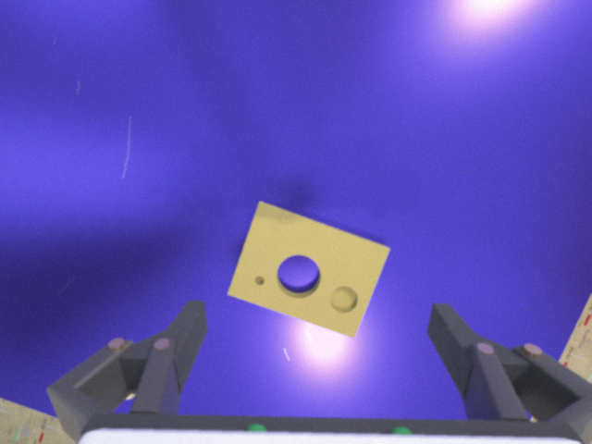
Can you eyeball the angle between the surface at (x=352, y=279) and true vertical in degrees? 90 degrees
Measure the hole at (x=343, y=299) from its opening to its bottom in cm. 0.4 cm
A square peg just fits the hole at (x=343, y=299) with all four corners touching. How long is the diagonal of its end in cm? 1.8 cm
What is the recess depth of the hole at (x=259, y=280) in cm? 0.3 cm
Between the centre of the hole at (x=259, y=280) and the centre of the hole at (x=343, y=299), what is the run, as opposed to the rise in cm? 5.7 cm
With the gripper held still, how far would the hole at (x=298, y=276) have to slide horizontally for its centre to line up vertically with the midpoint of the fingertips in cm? 0.8 cm
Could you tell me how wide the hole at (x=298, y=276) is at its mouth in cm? 2.9 cm
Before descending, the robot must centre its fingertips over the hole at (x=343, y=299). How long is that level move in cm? 2.8 cm
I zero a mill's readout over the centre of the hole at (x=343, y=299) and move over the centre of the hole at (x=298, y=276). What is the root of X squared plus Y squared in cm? 3.3 cm
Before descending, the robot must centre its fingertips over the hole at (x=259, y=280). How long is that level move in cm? 3.4 cm
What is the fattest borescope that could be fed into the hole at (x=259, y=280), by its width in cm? 0.6 cm
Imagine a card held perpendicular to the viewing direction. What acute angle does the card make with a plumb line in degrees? 84 degrees
